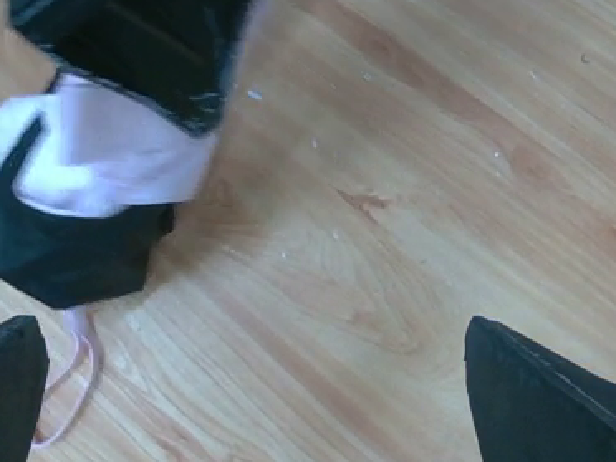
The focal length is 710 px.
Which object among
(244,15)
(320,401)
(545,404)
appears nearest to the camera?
(545,404)

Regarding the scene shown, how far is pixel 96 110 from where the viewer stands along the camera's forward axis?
23.0cm

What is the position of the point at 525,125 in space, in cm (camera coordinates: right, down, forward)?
(9.8, -4.8, 33.1)

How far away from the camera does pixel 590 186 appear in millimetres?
326

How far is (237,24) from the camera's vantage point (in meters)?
0.21

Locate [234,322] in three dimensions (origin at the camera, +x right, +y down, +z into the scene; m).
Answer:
(-0.034, 0.042, 0.325)

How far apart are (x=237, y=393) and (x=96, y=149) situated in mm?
136

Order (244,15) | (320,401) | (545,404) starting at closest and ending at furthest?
1. (545,404)
2. (244,15)
3. (320,401)

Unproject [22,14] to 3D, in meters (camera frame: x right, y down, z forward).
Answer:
(-0.071, -0.053, 0.171)

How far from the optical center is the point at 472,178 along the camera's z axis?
0.33 meters

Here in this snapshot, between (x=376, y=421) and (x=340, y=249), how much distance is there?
0.257 feet

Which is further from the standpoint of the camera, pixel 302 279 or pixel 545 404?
pixel 302 279

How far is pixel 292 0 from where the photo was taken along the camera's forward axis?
34.8 cm

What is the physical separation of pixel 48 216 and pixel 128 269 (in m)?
0.06

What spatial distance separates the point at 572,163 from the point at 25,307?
0.26 meters

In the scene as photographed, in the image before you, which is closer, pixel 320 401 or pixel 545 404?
pixel 545 404

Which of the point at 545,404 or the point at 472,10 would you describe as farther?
the point at 472,10

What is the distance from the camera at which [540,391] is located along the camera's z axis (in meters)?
0.11

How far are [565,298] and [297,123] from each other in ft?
0.47

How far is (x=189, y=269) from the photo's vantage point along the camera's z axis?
33.0cm

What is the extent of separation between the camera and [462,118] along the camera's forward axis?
1.095 feet

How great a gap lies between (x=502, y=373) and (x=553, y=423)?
0.02 metres

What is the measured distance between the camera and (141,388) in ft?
1.06
